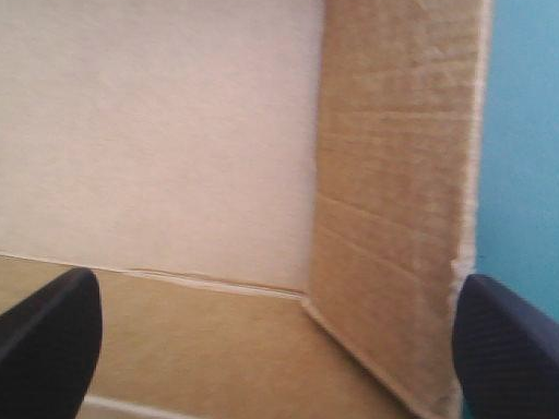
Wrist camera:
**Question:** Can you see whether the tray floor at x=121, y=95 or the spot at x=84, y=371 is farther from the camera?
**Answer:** the tray floor at x=121, y=95

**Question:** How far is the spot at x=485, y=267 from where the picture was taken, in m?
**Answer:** 0.246 m

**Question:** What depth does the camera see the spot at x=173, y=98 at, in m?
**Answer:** 0.269 m

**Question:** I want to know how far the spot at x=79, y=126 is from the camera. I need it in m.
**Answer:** 0.282 m

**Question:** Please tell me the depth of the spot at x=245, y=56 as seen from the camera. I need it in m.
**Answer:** 0.258 m

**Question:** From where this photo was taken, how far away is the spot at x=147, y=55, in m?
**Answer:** 0.269 m

